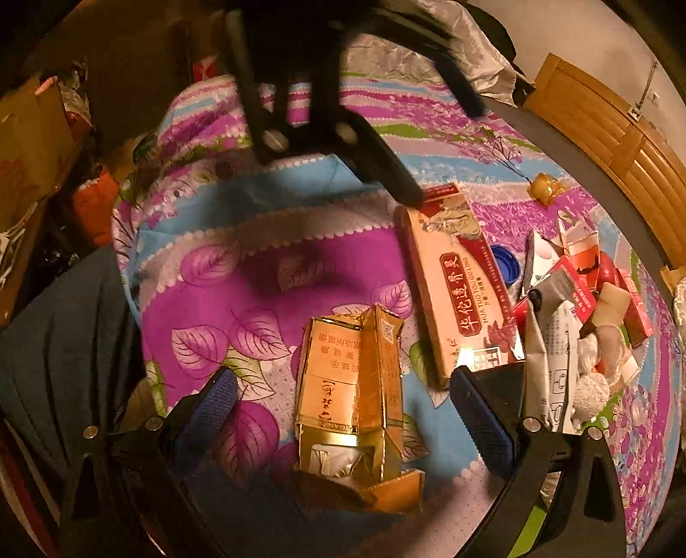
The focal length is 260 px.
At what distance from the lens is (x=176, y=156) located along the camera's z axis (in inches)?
9.67

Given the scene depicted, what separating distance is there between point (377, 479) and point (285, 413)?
0.194 feet

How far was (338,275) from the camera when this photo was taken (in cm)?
18.3

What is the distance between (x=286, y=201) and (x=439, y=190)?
0.134m

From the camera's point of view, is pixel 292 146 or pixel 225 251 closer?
pixel 292 146

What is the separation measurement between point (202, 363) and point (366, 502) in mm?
110

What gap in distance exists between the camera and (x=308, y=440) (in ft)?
0.353

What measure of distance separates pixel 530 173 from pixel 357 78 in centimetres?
52.5

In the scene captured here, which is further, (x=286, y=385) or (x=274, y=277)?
(x=274, y=277)

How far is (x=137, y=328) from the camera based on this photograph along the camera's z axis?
19.3cm

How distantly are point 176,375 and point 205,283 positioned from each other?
0.207ft

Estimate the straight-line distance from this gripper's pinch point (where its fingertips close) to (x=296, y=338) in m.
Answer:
0.036

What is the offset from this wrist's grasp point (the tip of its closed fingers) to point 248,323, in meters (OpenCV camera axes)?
(-0.057, -0.018, 0.018)

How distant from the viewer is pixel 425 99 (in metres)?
0.534

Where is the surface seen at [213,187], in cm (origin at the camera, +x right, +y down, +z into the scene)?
(-12.2, -10.0, 21.5)

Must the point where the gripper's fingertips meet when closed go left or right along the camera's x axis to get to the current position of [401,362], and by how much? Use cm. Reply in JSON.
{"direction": "right", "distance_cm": 3.6}

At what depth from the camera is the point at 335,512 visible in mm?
100

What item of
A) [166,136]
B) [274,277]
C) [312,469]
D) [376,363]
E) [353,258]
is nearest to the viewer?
[312,469]

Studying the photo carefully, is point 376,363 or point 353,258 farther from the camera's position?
point 353,258

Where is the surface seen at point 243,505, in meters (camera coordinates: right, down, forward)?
(-0.051, 0.109, 0.095)

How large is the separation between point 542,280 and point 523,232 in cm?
18.9

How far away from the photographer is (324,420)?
114 millimetres

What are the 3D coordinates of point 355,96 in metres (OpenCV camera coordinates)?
(0.027, -0.404, 0.433)

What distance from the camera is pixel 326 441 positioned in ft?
0.359

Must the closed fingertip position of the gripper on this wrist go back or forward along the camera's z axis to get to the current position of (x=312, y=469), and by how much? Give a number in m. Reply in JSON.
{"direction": "back", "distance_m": 0.031}

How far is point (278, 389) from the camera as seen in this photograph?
5.14 inches

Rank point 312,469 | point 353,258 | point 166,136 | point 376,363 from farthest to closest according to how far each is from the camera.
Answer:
point 166,136 → point 353,258 → point 376,363 → point 312,469
